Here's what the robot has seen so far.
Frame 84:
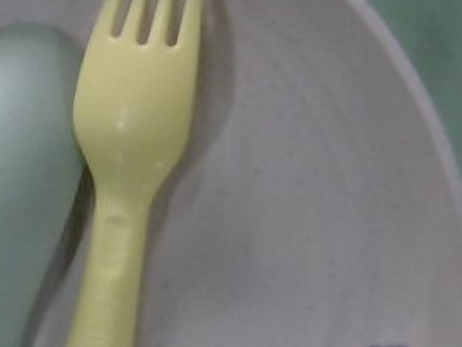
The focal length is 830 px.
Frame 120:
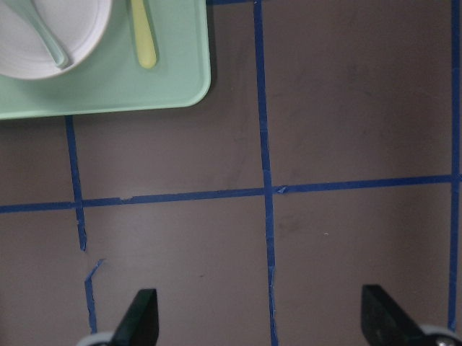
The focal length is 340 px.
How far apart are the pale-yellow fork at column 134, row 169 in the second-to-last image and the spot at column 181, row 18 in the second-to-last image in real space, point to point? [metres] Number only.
0.03

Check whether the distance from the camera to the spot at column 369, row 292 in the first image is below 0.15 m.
no

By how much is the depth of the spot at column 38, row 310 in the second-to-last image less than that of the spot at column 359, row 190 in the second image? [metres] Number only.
0.23

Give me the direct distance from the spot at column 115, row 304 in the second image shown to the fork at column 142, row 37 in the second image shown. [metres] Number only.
0.34

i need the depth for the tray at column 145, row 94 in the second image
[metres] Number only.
0.41

